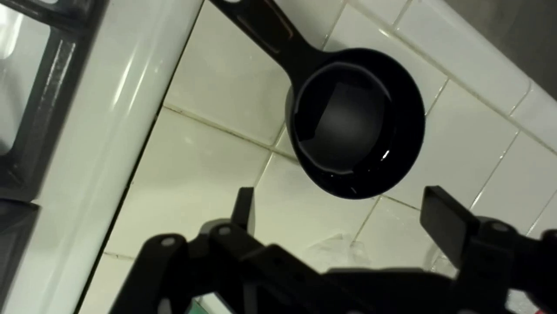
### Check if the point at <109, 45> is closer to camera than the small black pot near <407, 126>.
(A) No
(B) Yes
B

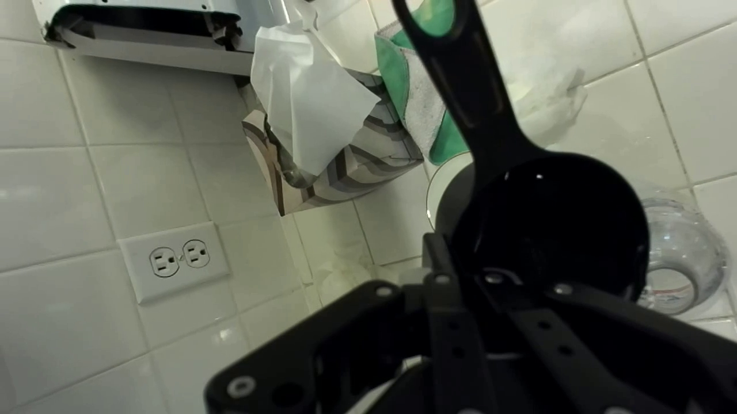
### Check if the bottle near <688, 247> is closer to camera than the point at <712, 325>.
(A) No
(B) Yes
B

